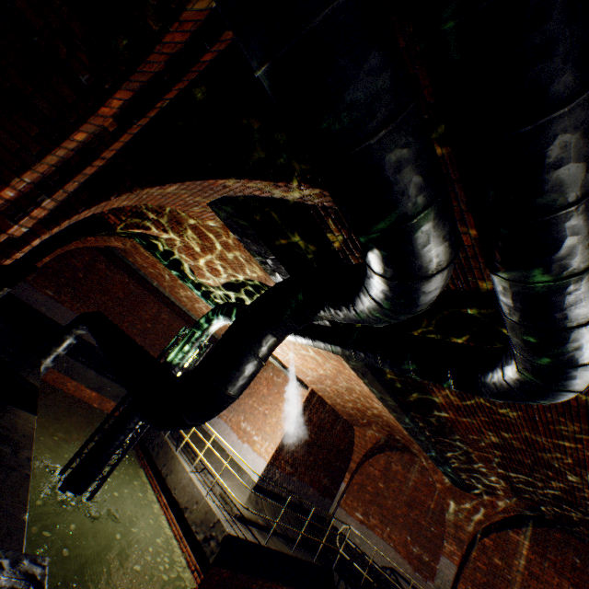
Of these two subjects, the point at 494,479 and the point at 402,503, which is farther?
the point at 402,503

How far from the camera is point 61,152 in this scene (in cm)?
205

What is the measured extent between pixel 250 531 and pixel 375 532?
250 inches

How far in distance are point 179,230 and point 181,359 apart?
3.67 meters

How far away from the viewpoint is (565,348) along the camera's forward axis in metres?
2.15

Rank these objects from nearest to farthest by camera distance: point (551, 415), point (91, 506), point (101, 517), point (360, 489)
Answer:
1. point (551, 415)
2. point (101, 517)
3. point (91, 506)
4. point (360, 489)

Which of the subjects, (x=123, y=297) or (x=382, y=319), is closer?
(x=382, y=319)

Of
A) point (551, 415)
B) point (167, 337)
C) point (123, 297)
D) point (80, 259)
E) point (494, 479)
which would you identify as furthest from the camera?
point (167, 337)

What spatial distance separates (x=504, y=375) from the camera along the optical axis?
3016 millimetres

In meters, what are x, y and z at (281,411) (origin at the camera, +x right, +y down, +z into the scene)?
(-0.53, 4.67, 11.71)

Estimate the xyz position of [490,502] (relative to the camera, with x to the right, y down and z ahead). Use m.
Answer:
(6.25, 6.66, 9.41)

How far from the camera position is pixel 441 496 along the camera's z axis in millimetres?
10617

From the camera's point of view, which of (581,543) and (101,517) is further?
(101,517)

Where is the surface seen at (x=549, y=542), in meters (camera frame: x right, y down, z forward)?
(7.74, 7.51, 8.92)

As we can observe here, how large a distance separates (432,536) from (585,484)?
727cm

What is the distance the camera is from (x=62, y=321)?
570 inches

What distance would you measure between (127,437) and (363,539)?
1007 centimetres

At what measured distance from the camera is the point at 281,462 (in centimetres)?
1093

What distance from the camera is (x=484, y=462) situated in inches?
294

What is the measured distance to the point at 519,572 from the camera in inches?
349

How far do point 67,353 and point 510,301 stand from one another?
16.3m

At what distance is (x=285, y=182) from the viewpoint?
2979mm

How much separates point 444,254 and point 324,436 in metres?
12.2
